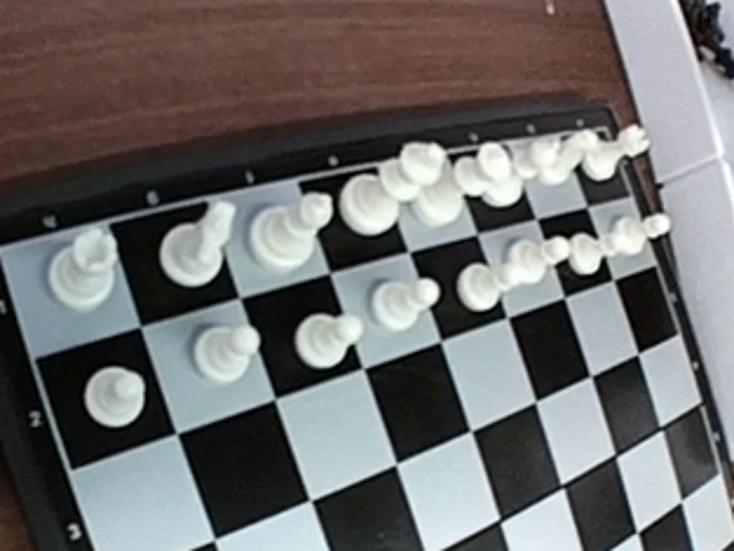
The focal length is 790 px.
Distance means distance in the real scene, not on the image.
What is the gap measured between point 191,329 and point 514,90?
0.191 m

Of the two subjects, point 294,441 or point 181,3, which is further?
point 181,3

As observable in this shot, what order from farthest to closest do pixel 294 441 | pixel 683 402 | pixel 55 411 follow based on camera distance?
pixel 683 402
pixel 294 441
pixel 55 411

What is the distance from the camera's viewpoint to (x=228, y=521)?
210 millimetres

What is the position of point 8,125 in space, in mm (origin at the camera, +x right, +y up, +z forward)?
(-110, 49, 226)

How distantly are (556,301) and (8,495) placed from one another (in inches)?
7.97

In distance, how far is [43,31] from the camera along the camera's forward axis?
24.0cm

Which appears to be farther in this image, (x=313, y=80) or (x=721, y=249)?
(x=721, y=249)

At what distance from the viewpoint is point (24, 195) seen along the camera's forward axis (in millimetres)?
209

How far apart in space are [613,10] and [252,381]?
286 mm

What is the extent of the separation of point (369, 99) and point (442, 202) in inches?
2.20

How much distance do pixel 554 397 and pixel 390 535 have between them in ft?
0.278

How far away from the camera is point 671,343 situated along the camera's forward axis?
322 mm

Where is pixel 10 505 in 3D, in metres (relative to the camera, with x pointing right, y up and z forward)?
(-0.099, -0.062, 0.197)

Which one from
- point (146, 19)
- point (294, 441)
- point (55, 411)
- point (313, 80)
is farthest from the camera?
point (313, 80)

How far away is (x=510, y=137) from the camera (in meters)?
0.303

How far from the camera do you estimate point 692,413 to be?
31.9cm

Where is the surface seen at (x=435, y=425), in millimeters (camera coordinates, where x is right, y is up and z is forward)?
(22, -48, 251)

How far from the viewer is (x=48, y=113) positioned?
0.766 ft

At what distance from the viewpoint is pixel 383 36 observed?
31.0 cm

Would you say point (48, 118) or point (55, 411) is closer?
point (55, 411)

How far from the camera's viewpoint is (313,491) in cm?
22.5

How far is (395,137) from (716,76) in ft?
0.845
